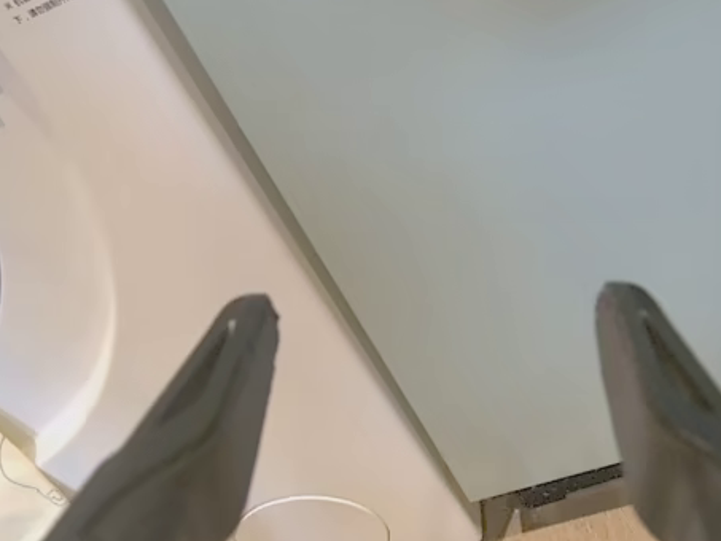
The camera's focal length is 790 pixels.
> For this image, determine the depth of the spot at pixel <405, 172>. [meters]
0.376m
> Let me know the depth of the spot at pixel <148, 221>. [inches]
15.8in
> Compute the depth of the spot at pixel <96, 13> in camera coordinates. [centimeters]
33.0cm
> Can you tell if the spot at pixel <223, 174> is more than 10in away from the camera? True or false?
true
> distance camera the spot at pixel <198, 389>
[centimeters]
9.0cm
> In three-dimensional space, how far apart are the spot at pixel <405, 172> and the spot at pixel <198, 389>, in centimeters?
29.5cm
